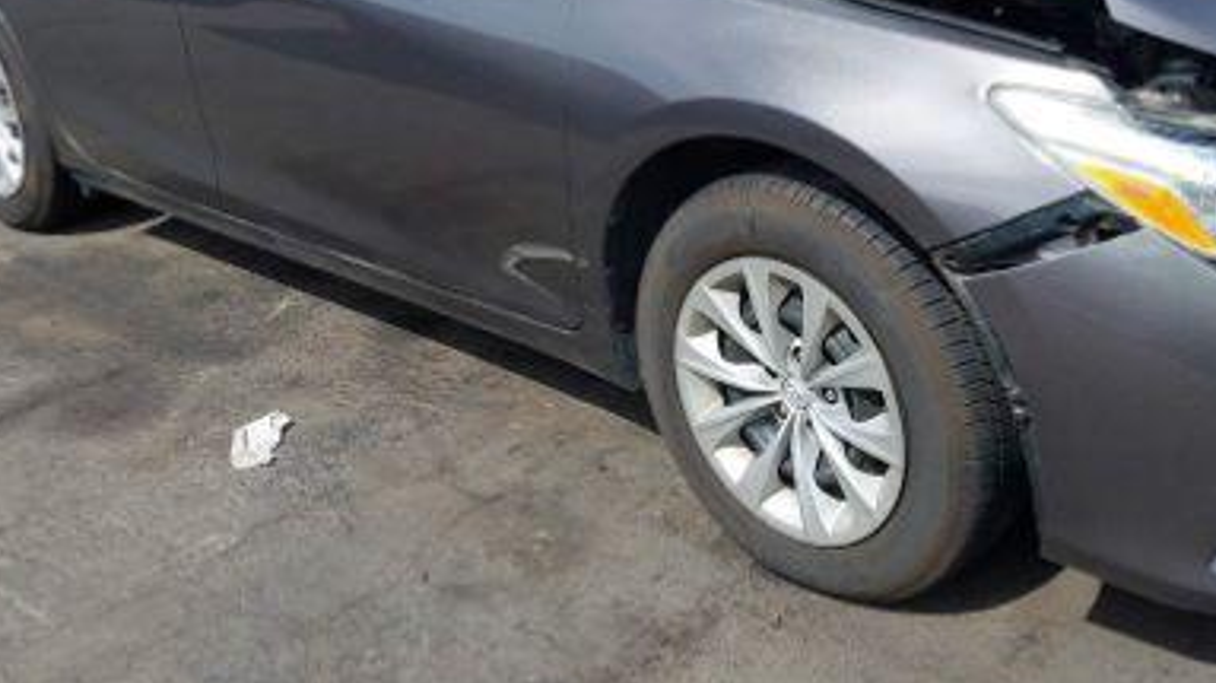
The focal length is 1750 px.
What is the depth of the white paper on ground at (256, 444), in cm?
369.5
